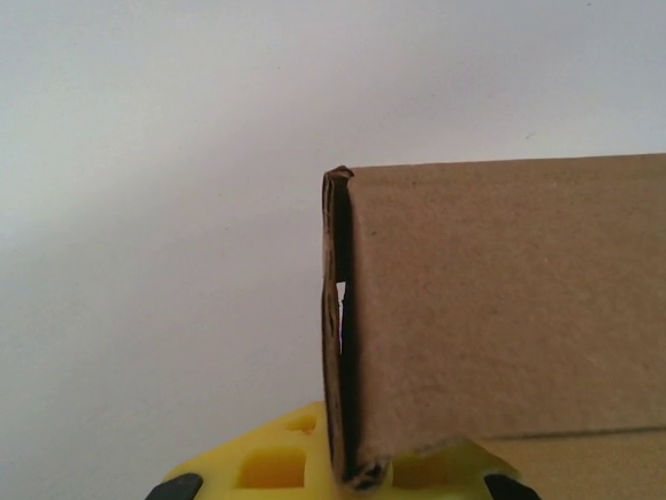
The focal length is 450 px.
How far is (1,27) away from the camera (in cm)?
24.2

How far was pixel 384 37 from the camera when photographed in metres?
0.263

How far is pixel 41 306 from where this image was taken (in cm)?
15.5

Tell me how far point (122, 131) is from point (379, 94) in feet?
0.409

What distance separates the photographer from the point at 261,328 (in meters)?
0.156

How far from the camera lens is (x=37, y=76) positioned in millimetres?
222

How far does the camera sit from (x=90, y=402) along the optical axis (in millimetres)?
138

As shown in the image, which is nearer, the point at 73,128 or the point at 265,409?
the point at 265,409

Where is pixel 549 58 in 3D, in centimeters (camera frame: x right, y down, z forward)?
(12.8, -11.3, 26.4)

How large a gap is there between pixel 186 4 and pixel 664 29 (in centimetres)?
30.5

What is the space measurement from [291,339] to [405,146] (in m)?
0.109

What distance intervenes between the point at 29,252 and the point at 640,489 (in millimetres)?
218

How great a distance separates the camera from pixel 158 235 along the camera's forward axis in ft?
0.573

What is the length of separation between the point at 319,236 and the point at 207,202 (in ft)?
0.158

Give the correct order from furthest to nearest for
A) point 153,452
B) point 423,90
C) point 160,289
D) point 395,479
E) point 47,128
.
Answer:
1. point 423,90
2. point 47,128
3. point 160,289
4. point 153,452
5. point 395,479

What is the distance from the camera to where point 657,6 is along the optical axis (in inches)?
12.18

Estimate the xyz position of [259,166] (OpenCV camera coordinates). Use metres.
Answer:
(-0.032, -0.037, 0.198)

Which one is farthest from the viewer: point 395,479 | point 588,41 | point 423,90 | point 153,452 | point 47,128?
point 588,41

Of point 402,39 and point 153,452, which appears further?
point 402,39

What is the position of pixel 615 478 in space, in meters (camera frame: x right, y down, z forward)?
(0.085, 0.068, 0.130)

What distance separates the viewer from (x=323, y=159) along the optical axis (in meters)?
0.203

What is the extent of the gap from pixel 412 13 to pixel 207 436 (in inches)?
10.43

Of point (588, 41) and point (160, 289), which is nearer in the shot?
point (160, 289)
